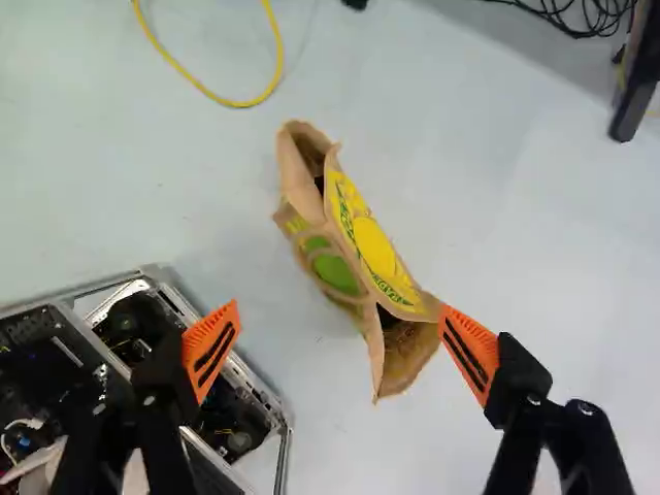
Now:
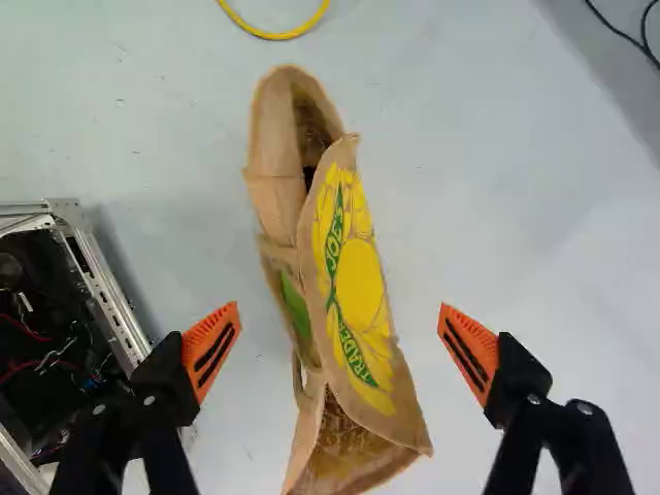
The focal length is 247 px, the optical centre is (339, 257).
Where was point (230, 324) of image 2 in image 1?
on the gripper
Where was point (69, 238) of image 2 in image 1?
[159, 292]
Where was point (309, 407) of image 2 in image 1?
[371, 326]
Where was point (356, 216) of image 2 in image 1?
[353, 201]
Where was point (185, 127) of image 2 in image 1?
[211, 187]
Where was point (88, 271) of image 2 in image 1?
[179, 312]
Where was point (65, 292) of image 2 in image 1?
[170, 330]
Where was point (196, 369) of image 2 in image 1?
on the gripper
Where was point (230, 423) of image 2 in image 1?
[315, 404]
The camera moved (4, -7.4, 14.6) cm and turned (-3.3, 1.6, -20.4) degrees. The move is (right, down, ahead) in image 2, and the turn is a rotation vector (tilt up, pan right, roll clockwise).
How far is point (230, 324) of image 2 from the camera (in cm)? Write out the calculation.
In image 1: it moves with the camera, so can't triangulate
Depth by eye ≈ 16.5 cm
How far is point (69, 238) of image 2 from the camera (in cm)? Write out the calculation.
In image 1: (159, 292)
Lens distortion: too large to triangulate
Depth by eye ≈ 43.0 cm
